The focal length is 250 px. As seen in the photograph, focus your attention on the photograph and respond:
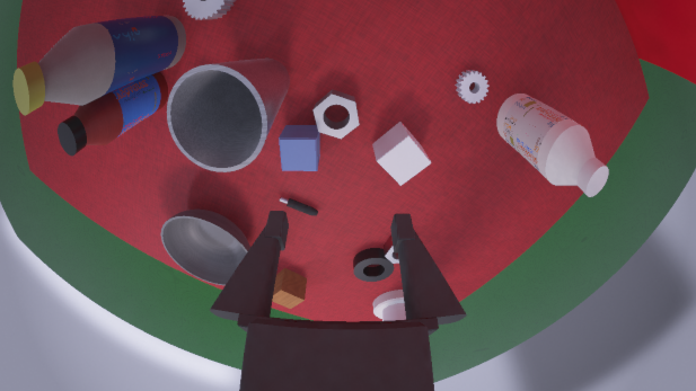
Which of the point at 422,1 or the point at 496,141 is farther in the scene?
the point at 496,141

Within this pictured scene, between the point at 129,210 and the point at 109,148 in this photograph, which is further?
the point at 129,210

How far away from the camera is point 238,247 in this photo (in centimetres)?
34.4

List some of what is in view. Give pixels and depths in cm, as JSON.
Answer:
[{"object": "gear", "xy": [477, 89], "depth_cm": 21.4}, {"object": "cup", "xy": [226, 110], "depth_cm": 18.1}, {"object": "plug", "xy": [299, 206], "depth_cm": 29.6}, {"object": "cube", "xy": [300, 148], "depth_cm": 22.3}, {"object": "nut", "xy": [336, 126], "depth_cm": 23.4}, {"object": "bottle", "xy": [552, 143], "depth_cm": 15.9}]

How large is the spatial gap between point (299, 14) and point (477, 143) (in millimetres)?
230

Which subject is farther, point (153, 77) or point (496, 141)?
point (496, 141)

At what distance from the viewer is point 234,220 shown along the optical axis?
12.63 inches

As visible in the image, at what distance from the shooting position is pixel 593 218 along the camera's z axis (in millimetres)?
1320

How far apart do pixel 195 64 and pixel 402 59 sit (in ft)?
0.670

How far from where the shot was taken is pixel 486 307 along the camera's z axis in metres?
1.928

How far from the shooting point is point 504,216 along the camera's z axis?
0.328 metres

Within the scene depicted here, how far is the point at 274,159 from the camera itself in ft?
0.879

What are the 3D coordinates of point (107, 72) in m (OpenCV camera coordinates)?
(-0.162, -0.083, 0.100)

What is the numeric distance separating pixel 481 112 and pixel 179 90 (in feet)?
0.889

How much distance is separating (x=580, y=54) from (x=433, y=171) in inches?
10.05

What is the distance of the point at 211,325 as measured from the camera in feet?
6.898

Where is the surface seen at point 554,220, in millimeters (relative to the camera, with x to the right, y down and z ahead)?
(363, 45, 339)

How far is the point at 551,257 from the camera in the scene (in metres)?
1.553
